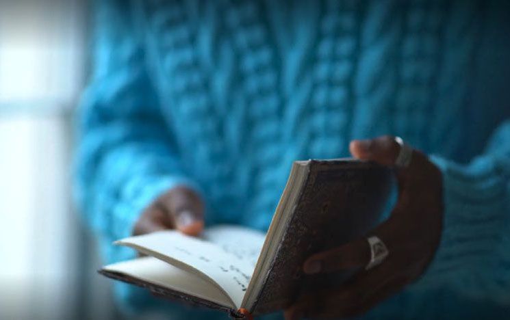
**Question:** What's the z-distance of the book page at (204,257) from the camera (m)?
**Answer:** 0.642 meters

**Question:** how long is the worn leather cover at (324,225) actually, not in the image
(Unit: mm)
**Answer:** 133 millimeters

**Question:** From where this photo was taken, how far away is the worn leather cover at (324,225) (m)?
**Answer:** 0.634 meters

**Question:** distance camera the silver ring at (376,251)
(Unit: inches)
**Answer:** 25.6 inches

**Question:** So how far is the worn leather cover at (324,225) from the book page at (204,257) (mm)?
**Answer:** 90 millimeters

